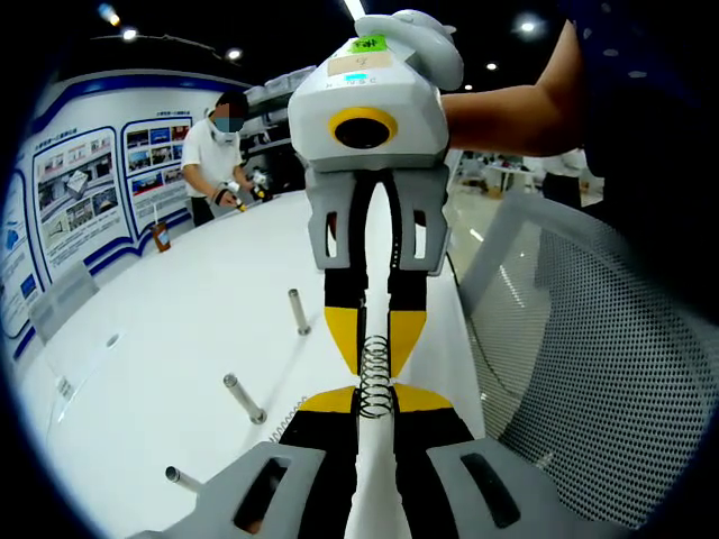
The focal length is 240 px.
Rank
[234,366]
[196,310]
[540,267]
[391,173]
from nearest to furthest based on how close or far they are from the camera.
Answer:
1. [391,173]
2. [540,267]
3. [234,366]
4. [196,310]

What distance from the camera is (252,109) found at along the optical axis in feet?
6.768

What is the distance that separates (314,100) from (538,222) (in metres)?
0.256

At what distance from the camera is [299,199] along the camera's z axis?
1.201m

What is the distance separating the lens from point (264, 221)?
83.7 centimetres

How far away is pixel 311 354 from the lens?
245 millimetres

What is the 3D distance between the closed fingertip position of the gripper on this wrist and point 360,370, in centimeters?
2.6

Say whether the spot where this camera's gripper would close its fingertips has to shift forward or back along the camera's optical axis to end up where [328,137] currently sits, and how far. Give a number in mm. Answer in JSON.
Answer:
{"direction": "back", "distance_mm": 27}

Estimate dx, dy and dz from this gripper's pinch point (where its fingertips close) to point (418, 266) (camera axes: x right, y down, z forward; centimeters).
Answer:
(2.4, -6.3, 1.1)

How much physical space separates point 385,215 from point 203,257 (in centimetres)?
56.1

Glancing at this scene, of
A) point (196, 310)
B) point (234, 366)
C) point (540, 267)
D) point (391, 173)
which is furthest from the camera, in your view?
point (196, 310)

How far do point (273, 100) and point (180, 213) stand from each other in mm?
1588

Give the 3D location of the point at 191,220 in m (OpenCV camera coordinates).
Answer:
(-1.901, -0.600, 2.020)

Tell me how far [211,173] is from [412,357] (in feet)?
4.739

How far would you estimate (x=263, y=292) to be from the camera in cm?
36.8

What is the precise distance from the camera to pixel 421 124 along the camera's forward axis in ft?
0.263

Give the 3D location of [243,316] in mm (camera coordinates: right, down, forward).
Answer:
(-181, 59, 311)

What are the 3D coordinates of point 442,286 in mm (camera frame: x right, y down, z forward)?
(112, 16, 342)

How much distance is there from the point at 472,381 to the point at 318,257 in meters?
0.178

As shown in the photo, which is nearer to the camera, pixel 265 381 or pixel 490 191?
pixel 265 381

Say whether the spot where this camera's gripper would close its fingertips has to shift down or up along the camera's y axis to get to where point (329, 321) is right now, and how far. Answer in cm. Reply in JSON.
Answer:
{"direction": "up", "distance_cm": 3.2}

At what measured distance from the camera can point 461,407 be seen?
0.172 metres

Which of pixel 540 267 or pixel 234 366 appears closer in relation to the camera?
pixel 540 267

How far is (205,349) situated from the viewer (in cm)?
24.8

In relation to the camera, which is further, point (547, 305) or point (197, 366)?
point (197, 366)

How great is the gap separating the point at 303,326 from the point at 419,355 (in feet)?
0.444

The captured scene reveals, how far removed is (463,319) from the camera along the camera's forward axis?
27.3 cm
